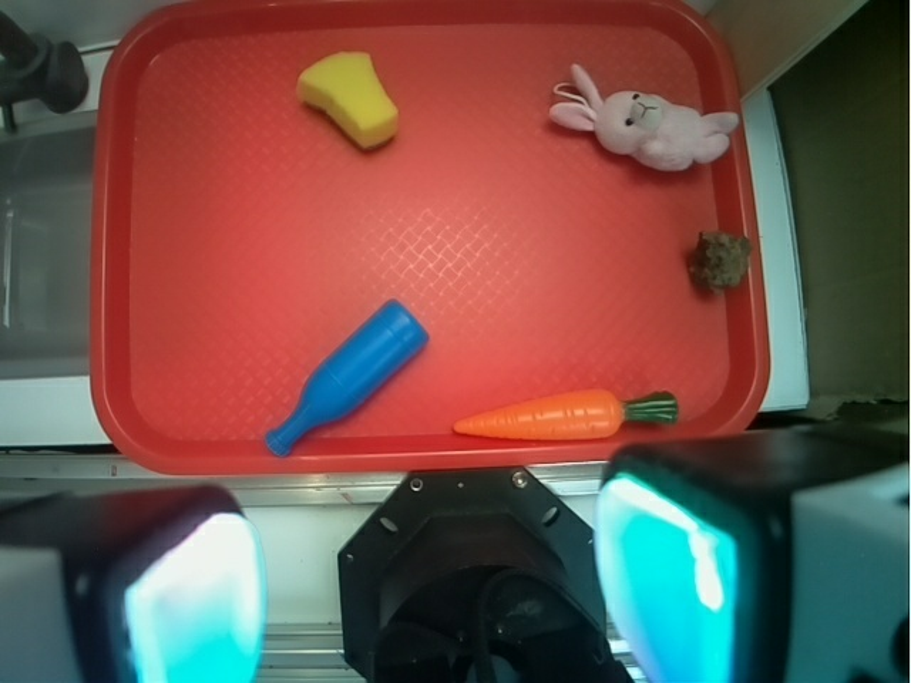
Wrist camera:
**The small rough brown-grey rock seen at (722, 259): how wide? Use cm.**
~3.5 centimeters

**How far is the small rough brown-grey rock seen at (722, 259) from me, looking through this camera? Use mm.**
~268 millimeters

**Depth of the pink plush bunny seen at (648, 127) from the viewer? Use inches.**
~10.9 inches

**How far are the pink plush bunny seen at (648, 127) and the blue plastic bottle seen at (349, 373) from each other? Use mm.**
~231 millimeters

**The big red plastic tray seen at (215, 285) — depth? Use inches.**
~11.4 inches

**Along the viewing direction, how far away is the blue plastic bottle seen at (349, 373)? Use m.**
~0.260 meters

